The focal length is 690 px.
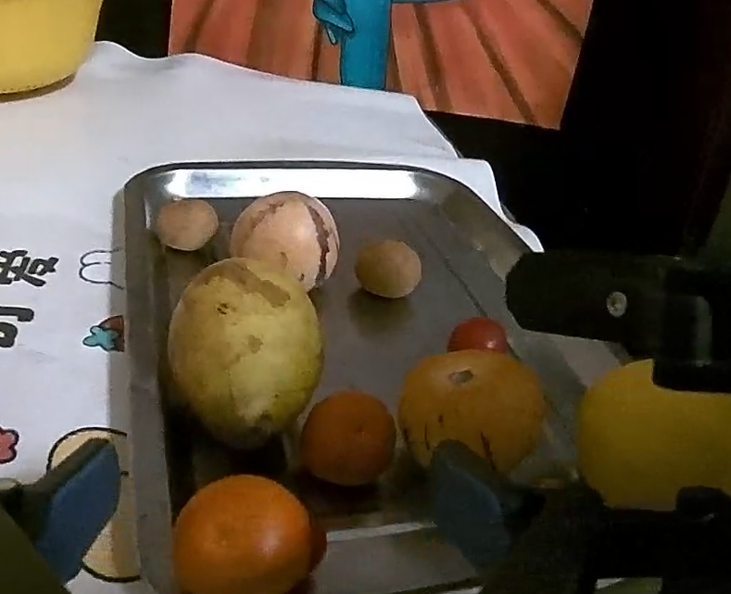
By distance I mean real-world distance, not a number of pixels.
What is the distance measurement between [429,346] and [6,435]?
172mm

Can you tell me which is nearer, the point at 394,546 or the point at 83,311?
the point at 394,546

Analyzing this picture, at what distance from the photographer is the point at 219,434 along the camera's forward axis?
19.9 cm

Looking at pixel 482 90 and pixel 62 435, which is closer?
pixel 62 435

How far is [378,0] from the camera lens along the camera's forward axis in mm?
858

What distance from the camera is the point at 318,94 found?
0.61 metres

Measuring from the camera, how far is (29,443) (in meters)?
0.20

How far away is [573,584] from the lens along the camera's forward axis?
7.5cm

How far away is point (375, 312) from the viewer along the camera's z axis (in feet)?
1.01

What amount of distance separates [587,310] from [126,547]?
0.14 meters

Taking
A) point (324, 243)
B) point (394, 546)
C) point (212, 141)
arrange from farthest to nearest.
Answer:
1. point (212, 141)
2. point (324, 243)
3. point (394, 546)

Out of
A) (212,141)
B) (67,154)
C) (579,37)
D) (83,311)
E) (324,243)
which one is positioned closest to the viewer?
(83,311)

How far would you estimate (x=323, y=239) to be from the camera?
292 millimetres

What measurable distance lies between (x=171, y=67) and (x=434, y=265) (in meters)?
0.39

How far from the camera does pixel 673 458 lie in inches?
7.55

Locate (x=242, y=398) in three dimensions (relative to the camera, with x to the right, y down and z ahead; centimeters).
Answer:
(-3.5, 2.9, 19.2)

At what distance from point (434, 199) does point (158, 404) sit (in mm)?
251

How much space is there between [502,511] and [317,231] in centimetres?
20.0

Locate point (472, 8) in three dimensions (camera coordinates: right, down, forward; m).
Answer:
(0.157, -0.395, 0.887)

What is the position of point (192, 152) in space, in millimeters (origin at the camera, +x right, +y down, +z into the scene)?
(-113, -95, 435)

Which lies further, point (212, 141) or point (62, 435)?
point (212, 141)

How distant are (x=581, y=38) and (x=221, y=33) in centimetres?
52.2

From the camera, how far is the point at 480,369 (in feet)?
0.70
